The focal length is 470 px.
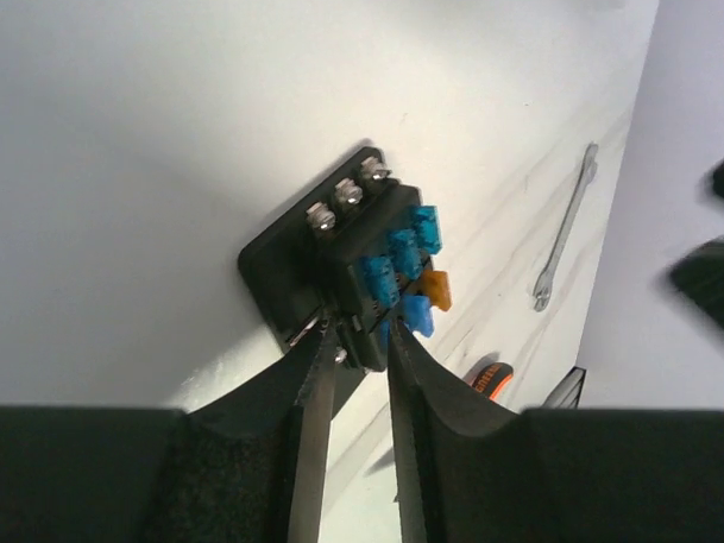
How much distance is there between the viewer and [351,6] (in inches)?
5.53

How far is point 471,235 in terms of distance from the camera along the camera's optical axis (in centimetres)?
25.5

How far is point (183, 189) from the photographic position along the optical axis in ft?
0.362

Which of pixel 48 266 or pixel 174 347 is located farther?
pixel 174 347

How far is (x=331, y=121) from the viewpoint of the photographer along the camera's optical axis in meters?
0.145

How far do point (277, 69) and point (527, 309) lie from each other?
0.317 metres

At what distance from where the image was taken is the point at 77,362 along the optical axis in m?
0.100

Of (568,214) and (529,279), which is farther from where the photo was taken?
(568,214)

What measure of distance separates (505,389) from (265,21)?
35.1 centimetres

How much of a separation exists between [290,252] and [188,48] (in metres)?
0.059

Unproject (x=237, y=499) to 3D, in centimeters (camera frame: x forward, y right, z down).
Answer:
(5.4, -1.5, 2.7)

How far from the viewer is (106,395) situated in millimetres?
108

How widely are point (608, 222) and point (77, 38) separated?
0.626 metres

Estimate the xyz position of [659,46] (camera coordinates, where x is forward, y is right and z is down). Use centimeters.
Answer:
(53.9, 34.9, -26.4)

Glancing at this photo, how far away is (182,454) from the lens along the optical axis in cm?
3.9

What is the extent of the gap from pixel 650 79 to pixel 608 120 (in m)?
0.160

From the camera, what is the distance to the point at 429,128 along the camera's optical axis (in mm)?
193

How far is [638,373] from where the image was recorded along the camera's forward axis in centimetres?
61.9

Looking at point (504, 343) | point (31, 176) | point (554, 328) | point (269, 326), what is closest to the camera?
point (31, 176)

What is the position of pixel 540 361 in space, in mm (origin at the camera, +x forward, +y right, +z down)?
(474, 182, 92)

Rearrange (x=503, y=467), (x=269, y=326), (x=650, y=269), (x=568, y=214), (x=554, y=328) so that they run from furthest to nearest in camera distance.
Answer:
1. (x=650, y=269)
2. (x=554, y=328)
3. (x=568, y=214)
4. (x=269, y=326)
5. (x=503, y=467)
